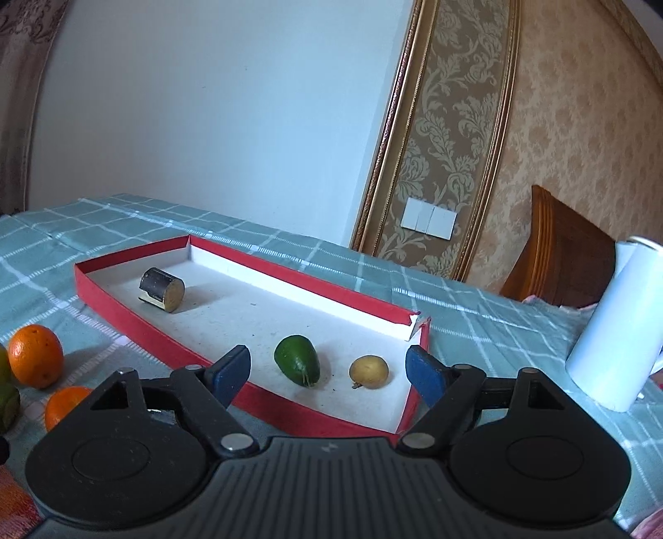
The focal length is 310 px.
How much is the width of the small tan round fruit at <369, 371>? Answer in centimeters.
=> 3.0 centimeters
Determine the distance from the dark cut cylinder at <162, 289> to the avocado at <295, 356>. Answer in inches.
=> 5.2 inches
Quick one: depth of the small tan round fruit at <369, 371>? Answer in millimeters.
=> 227 millimeters
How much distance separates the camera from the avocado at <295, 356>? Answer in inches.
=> 8.7 inches
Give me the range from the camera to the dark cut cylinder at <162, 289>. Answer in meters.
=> 0.244 meters
